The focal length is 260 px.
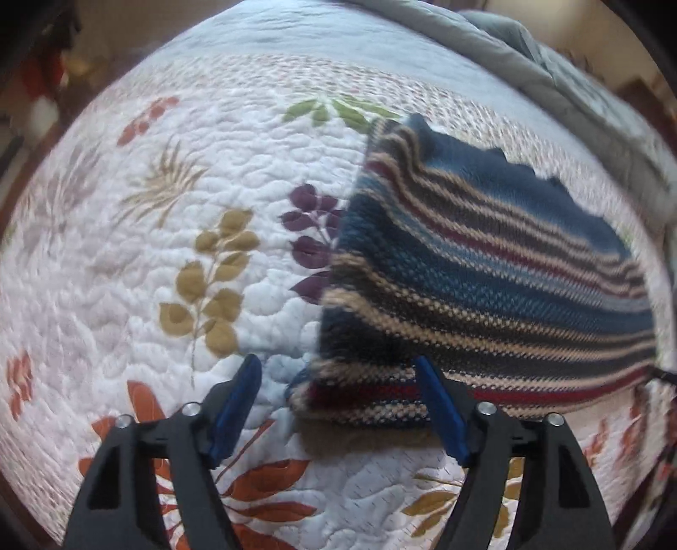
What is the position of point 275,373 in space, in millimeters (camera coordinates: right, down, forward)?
(-34, 48, 133)

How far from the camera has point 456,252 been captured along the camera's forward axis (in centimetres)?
15.8

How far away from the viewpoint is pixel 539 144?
321 mm

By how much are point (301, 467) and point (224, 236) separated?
148mm

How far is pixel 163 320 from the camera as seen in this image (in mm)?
131

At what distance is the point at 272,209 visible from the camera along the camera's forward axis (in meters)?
0.170

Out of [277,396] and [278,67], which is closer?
[277,396]

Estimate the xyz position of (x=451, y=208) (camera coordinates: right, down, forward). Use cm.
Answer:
(8.2, -5.7, 17.1)

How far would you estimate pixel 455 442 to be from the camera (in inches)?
2.59

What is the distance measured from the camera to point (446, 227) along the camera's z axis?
16.4 centimetres

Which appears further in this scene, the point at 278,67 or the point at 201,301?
the point at 278,67

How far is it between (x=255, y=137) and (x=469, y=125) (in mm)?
293

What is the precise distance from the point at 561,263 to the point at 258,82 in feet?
1.285

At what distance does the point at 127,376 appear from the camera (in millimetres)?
114

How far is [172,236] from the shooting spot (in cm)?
15.1

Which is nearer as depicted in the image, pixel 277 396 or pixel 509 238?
pixel 277 396

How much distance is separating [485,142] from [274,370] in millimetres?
366

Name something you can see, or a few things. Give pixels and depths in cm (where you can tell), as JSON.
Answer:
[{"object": "grey duvet", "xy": [571, 85]}, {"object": "floral quilt", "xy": [178, 220], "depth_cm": 15.5}, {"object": "folded knit sweater", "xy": [486, 287], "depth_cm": 15.2}]
